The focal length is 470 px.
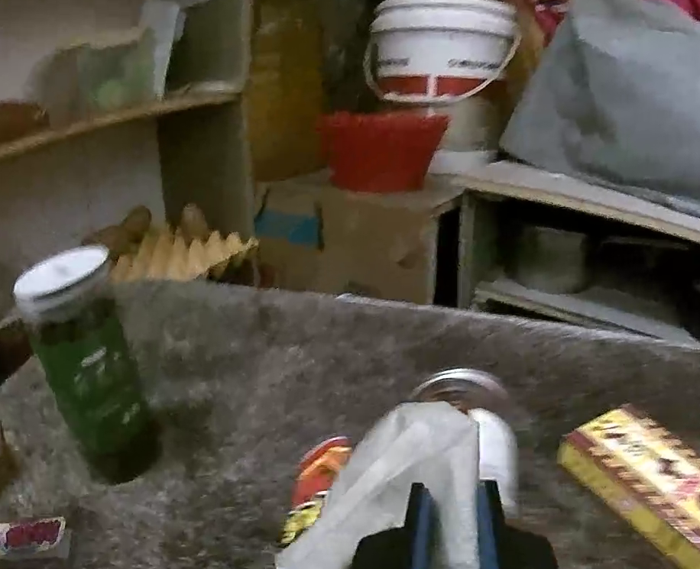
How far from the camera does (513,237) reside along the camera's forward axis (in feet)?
2.646

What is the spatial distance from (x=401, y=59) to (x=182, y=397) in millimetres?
786

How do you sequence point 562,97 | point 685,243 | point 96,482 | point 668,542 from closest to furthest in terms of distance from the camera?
point 668,542 < point 96,482 < point 685,243 < point 562,97

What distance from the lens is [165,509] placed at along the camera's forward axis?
0.750 ft

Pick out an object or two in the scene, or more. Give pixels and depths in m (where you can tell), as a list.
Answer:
- white tissue (419, 475)
- tall green jar (87, 368): 0.221 m
- yellow box (668, 505): 0.170 m
- small jar (496, 437): 0.197 m

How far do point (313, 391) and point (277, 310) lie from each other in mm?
111

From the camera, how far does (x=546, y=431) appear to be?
0.259 meters

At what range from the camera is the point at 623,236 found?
72.5 centimetres

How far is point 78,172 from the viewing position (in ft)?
2.498

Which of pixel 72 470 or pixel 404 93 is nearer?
pixel 72 470

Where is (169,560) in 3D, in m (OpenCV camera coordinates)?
(-0.099, 0.130, 0.197)

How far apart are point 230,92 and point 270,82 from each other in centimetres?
14.0

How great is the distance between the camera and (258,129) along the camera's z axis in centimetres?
81.6

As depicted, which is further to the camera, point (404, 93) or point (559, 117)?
point (404, 93)

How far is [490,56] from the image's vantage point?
0.827 metres

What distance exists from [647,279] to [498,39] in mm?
570

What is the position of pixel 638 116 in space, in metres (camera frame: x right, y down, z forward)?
(0.427, -0.288, 0.608)

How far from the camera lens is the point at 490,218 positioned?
2.557ft
